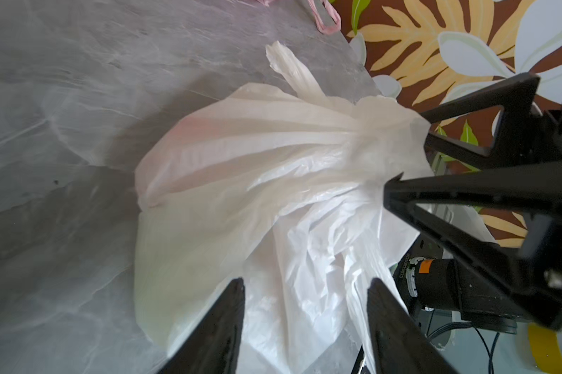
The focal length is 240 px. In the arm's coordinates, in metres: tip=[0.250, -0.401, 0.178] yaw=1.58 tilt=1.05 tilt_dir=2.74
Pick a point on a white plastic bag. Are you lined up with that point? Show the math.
White plastic bag: pixel (260, 182)
Where the gripper would land if lowered straight down: (201, 288)
Error right in the image ~ -0.007 m (measured in the arm's xy plane; from this camera angle, the point appears right of the landing spot)
Error up in the image ~ 0.054 m
Image right, in the arm's axes = (cos(yaw), sin(yaw)) = (cos(1.58), sin(1.58)) = (-0.009, 1.000)
Image up, in the arm's axes = (-sin(yaw), cos(yaw)) = (-1.000, -0.009)
Move = error right * image right + error up * image up = -0.007 * (-0.009, 1.000) + 0.054 * (-1.000, -0.009) = (-0.054, -0.007) m
Goal = tip + move = (0.250, -0.401) + (-0.054, -0.007) = (0.196, -0.408) m
Distance to move = sqrt((-0.054)**2 + (-0.007)**2) = 0.054 m
Lined up (within 0.02 m)? 0.054 >= 0.02, so no
